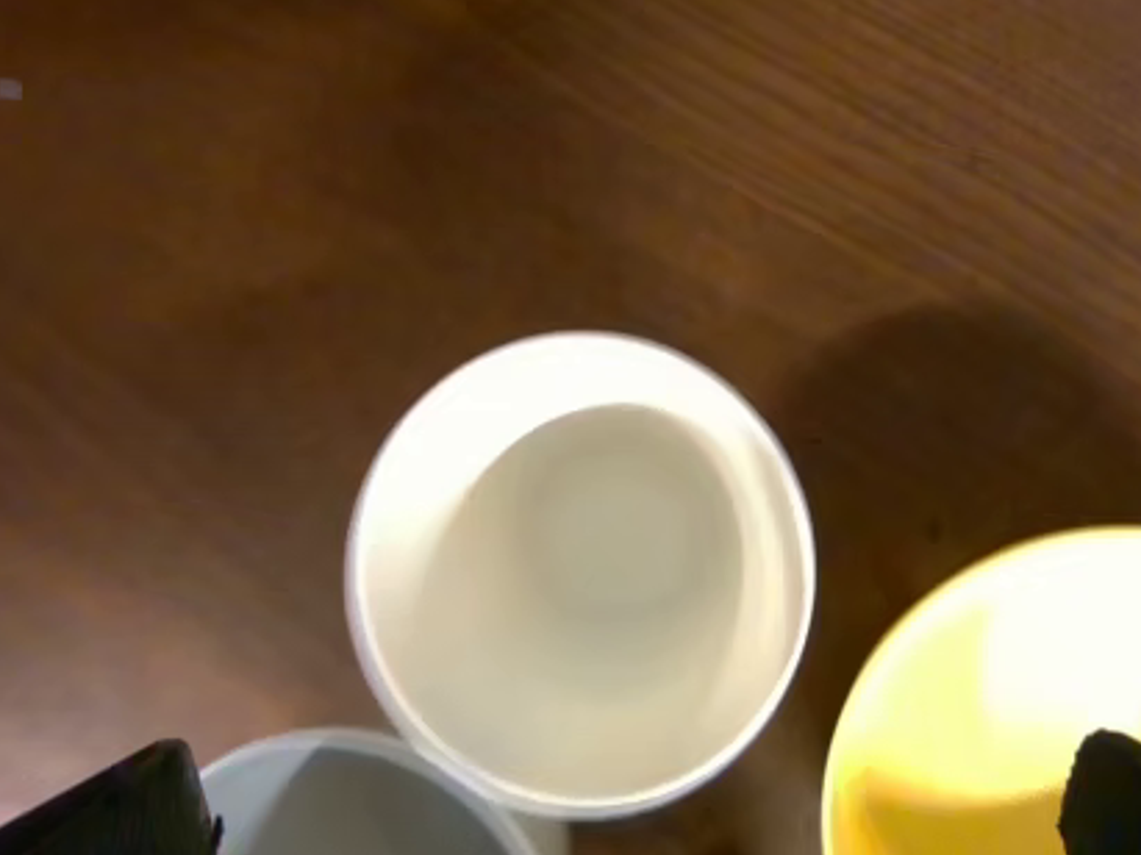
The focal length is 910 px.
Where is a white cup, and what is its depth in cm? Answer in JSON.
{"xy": [578, 534], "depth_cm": 23.1}
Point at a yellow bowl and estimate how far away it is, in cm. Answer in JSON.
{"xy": [1134, 631], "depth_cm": 21.6}
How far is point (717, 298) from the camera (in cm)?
23.1
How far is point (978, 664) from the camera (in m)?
0.222
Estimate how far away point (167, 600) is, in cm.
23.8
